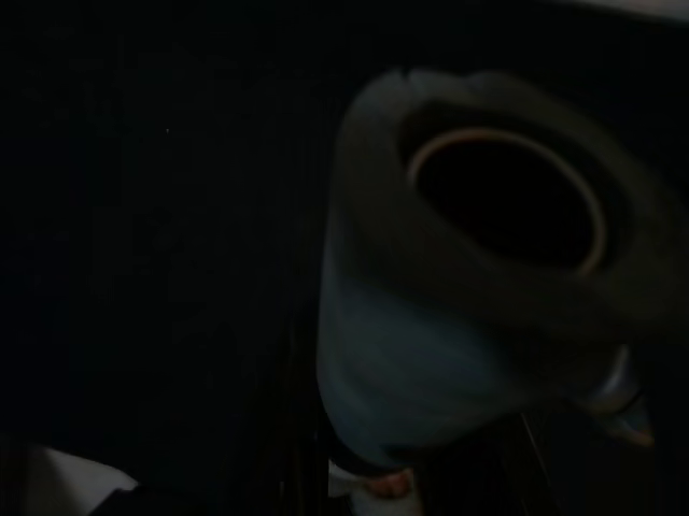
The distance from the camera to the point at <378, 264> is 0.07 m.
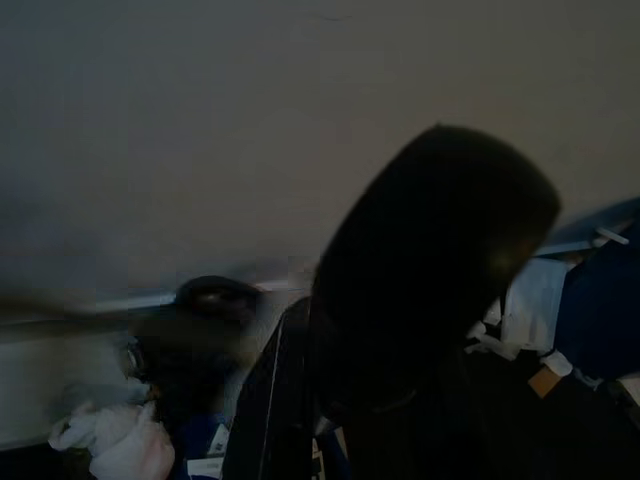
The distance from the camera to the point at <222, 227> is 0.46 m.
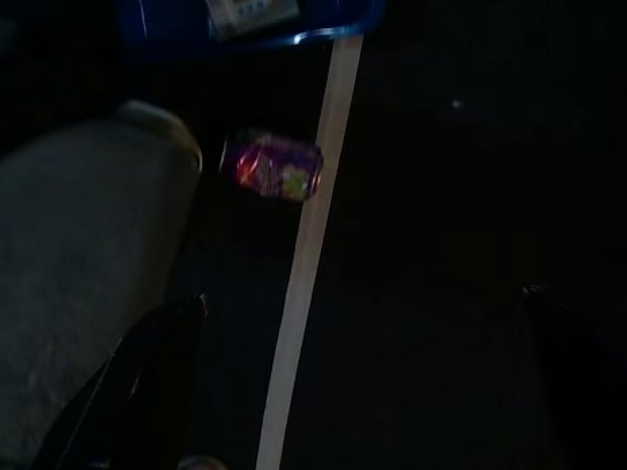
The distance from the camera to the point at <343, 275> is 0.58 m.
